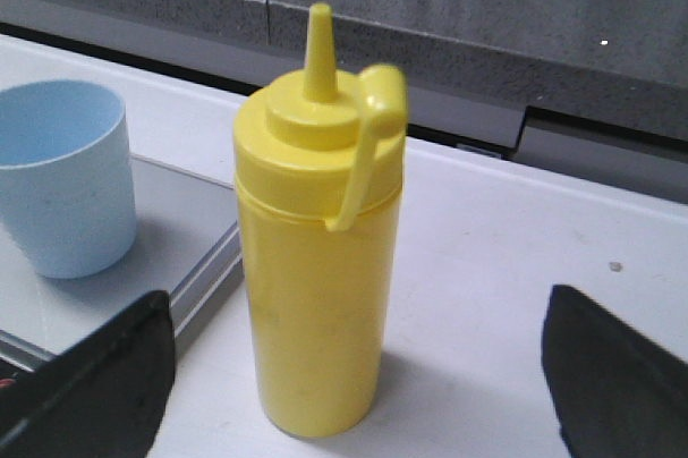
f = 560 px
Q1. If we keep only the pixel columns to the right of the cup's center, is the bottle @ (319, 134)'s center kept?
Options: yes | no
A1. yes

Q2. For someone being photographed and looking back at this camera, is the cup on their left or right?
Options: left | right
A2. right

